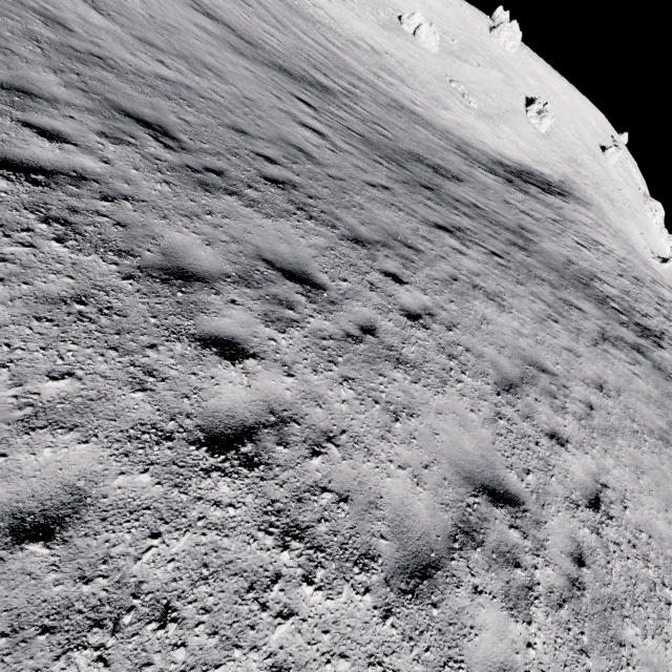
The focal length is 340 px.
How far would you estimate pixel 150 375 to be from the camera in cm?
312

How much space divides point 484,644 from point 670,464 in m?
7.71

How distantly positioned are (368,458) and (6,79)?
24.6ft

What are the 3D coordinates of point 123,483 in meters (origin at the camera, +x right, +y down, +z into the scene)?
(-1.59, 1.10, 2.51)

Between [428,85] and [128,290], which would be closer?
[128,290]

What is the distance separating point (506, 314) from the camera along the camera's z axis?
840 cm

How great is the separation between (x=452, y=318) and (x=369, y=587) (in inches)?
202

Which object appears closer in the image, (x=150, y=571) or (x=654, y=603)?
(x=150, y=571)

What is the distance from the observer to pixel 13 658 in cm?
180

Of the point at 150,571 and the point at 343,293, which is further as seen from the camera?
the point at 343,293

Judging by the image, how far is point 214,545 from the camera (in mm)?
2547

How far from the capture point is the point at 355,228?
24.5 feet

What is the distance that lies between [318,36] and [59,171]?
38.9 metres

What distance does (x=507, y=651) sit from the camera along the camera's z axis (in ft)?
10.4

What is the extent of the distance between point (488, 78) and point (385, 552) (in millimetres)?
76321

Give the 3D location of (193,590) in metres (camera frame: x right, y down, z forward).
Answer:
(-0.99, 1.76, 2.33)

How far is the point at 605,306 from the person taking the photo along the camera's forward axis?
14180mm

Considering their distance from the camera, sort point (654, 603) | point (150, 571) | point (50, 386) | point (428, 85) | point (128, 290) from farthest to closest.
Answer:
1. point (428, 85)
2. point (654, 603)
3. point (128, 290)
4. point (50, 386)
5. point (150, 571)

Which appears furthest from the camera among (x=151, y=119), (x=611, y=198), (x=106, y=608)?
(x=611, y=198)

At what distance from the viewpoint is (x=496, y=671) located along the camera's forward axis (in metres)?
3.01

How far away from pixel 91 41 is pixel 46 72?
2.75 metres

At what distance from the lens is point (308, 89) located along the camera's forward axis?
15.0 metres

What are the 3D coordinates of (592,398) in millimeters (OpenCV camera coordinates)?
(5957, 1450, 7797)
